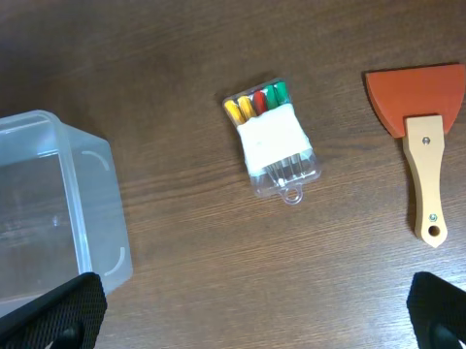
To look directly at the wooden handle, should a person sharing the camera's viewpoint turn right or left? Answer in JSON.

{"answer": "right"}

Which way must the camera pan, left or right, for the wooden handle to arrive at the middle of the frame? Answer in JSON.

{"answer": "right"}

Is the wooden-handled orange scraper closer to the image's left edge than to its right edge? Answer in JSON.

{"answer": "no"}

